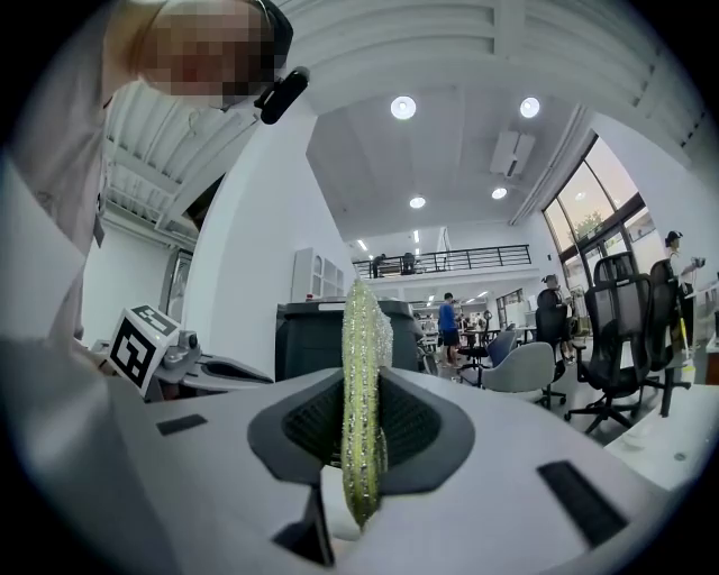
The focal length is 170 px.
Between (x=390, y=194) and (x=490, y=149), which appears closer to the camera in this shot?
(x=490, y=149)

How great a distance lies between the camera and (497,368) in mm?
751

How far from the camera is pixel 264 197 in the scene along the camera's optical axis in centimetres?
52.4

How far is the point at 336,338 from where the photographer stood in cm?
57.5

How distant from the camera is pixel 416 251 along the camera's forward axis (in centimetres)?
610.2

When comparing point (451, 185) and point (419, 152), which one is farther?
point (451, 185)

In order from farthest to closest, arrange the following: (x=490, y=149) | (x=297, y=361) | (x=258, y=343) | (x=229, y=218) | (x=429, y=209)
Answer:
(x=429, y=209) → (x=490, y=149) → (x=297, y=361) → (x=258, y=343) → (x=229, y=218)

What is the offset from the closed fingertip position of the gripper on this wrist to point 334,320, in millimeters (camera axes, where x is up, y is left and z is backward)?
(-74, 95, -485)

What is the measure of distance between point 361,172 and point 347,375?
523.1cm

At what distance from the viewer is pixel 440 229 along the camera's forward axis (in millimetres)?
5809

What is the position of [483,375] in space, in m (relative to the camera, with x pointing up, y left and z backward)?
(-0.557, -0.741, -0.840)

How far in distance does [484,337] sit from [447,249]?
145.31 inches

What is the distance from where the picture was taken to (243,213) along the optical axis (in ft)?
1.46

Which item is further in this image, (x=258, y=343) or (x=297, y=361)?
(x=297, y=361)

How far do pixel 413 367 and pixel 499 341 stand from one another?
4.844 feet

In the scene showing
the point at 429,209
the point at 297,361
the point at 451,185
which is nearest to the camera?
the point at 297,361

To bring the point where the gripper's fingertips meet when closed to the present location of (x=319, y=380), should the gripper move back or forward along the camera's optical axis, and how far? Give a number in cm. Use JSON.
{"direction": "back", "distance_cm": 2.1}

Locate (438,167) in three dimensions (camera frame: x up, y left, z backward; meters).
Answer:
(3.187, -2.059, -3.849)

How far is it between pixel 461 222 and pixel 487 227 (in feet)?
3.21

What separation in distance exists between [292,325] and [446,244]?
6166 millimetres

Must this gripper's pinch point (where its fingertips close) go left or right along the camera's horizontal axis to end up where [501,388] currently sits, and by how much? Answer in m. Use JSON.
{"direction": "right", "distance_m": 0.794}

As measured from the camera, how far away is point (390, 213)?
567.3cm

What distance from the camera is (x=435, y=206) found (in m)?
5.19

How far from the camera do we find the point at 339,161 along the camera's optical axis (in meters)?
3.91

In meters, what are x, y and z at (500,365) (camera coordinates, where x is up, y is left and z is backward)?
(-0.446, -0.762, -0.736)

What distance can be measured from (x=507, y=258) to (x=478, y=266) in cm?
115.5

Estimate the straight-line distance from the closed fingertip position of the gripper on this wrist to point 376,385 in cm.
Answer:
2.6
